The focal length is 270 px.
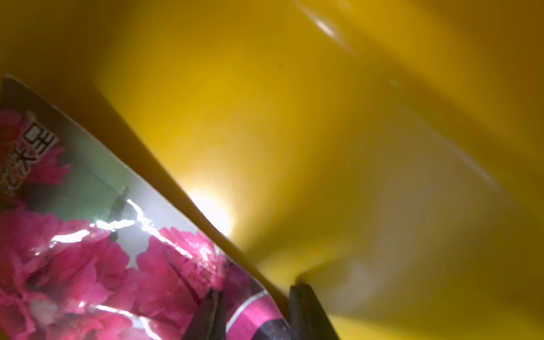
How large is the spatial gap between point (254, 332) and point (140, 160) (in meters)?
0.069

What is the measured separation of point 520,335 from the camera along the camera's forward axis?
0.092 metres

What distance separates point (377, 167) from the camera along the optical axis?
0.084 meters

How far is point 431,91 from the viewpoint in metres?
0.077

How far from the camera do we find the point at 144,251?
0.296 ft

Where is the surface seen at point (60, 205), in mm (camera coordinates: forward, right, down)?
(86, -73, 11)

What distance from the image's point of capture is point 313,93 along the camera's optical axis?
0.080 metres

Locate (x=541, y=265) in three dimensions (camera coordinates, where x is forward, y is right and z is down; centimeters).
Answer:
(8.5, 7.8, 2.6)

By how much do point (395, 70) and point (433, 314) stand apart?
0.245ft

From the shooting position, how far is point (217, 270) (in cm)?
9.0

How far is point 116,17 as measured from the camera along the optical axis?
80mm

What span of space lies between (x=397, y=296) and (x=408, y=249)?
16 mm

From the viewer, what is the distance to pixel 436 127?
79 mm

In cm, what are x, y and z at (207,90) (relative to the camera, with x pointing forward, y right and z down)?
(8.3, -2.1, -2.4)

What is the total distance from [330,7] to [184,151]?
0.061 metres

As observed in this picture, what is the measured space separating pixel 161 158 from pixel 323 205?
0.189 feet

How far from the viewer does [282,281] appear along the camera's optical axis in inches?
3.81

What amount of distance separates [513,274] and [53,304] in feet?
0.489
